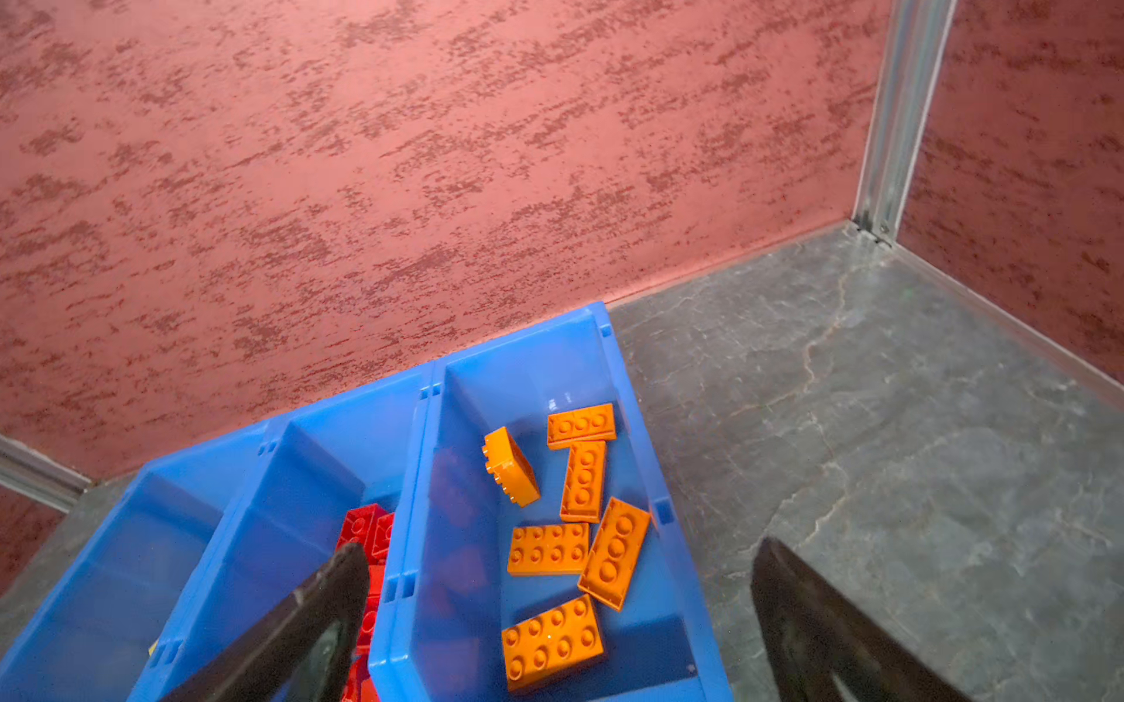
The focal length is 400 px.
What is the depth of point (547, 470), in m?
0.36
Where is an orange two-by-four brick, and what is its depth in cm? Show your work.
Position in the image: (552, 642)
Edge pixels: (506, 665), (597, 624)
Span in the image = sqrt((597 - 506)^2 + (665 - 624)^2) = 100 px
Actual span ≈ 6.3 cm
Distance from the camera = focal length * actual span / span in the image = 400 * 6.3 / 100 = 25.2 cm
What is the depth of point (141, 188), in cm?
37.7
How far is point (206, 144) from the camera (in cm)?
36.2
